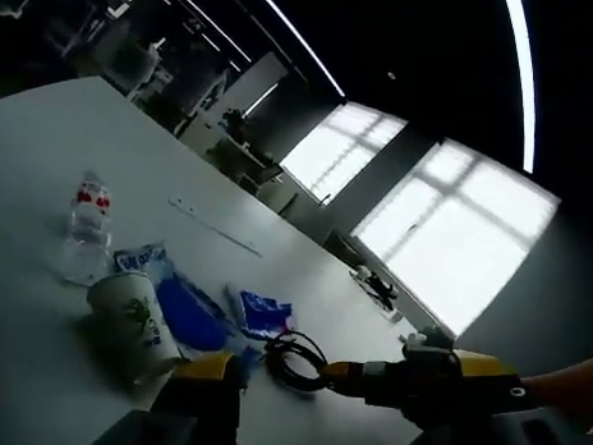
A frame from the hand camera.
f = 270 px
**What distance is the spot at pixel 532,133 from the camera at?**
Around 1.49 m.

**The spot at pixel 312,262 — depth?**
Around 1.11 m.

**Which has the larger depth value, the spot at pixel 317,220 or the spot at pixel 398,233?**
The spot at pixel 398,233.

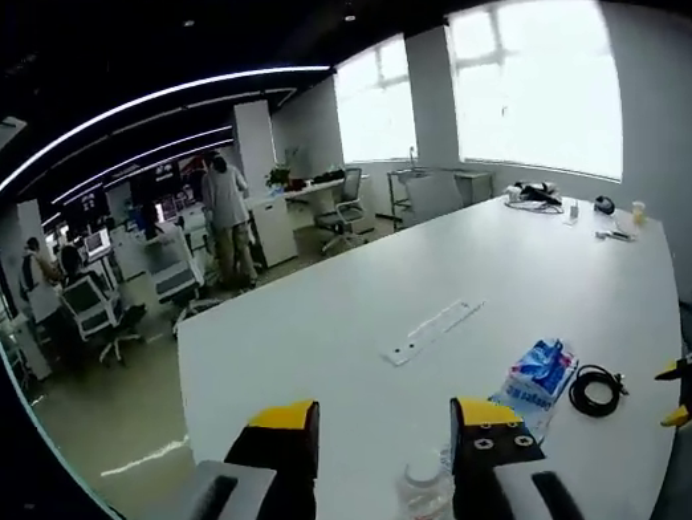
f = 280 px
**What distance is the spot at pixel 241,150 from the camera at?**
Around 5.07 m.

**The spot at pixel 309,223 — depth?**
Around 4.82 m.

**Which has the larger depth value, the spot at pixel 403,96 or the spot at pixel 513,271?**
The spot at pixel 403,96.

